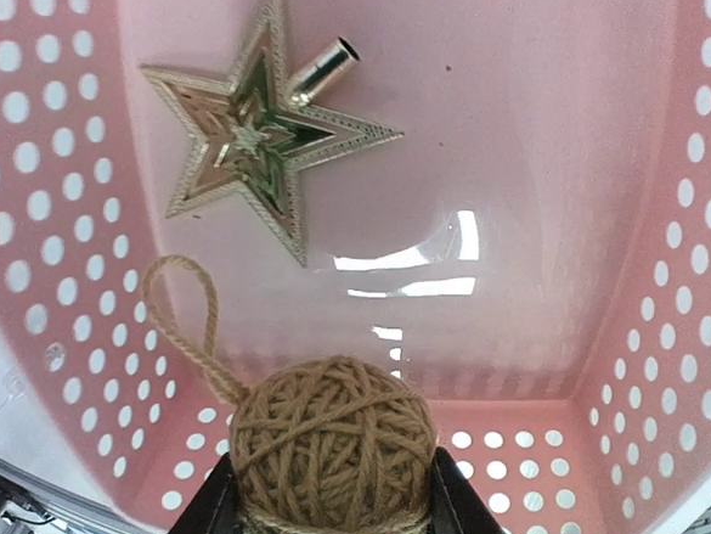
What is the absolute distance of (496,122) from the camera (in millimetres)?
121

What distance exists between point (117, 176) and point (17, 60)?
59 mm

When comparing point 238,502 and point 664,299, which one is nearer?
point 238,502

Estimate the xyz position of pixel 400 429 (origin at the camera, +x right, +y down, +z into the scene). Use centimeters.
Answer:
(0.9, 3.2, 7.9)

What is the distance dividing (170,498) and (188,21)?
0.595 ft

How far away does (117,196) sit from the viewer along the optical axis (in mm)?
132

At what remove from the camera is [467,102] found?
120 millimetres

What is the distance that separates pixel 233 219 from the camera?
0.491 ft

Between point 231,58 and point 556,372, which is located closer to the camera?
point 231,58

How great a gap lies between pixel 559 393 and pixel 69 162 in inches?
8.70

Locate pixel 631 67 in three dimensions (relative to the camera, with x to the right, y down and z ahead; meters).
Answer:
(0.090, -0.063, 0.104)

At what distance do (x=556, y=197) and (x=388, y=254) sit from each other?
2.49 inches

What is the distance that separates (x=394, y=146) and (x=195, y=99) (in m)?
0.069

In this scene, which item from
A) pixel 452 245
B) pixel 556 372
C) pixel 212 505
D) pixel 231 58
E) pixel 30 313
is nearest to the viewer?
pixel 212 505

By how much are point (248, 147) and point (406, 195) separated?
0.055m

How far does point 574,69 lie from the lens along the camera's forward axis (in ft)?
0.356

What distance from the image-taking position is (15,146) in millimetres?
85

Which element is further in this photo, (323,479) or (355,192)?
(355,192)

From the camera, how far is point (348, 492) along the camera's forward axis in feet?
0.231

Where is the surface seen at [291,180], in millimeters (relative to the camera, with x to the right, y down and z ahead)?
(-22, -29, 138)

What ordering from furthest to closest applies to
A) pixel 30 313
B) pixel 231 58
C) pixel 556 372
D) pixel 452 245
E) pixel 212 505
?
pixel 556 372 > pixel 452 245 > pixel 231 58 > pixel 30 313 > pixel 212 505

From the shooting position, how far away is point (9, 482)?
0.412 m

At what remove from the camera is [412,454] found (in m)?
0.076
